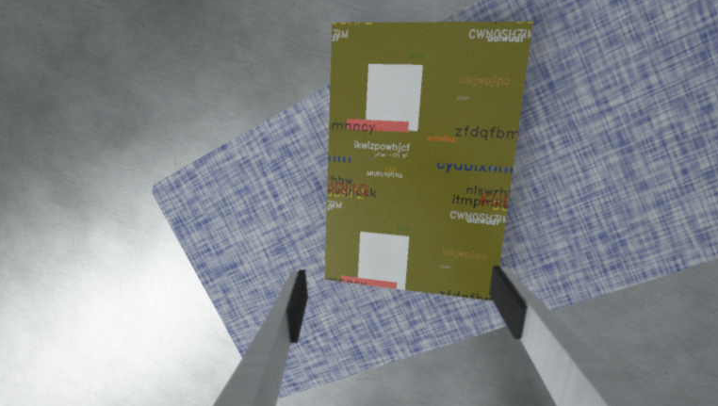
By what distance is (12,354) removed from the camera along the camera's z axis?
47.2 centimetres

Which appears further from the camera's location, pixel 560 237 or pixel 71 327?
pixel 71 327

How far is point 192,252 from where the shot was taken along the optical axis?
38.4cm

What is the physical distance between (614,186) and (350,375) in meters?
0.315

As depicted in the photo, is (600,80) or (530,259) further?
(530,259)

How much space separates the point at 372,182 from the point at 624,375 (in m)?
0.296

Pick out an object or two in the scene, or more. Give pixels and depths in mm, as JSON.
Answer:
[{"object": "book", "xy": [422, 152], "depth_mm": 297}]

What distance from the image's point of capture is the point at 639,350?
1.032ft

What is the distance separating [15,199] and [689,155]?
696mm

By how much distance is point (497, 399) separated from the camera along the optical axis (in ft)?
1.150

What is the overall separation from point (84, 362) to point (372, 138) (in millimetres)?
474

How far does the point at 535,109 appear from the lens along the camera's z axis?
0.955 feet

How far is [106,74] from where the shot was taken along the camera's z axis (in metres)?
0.362

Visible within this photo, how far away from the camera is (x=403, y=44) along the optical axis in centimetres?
28.3

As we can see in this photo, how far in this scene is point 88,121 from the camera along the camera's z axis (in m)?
0.378

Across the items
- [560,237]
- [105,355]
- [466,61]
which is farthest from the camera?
[105,355]

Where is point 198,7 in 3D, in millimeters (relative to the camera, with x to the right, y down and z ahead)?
(-153, -188, 330)

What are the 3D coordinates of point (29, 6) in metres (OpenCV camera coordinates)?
(-0.346, -0.208, 0.364)
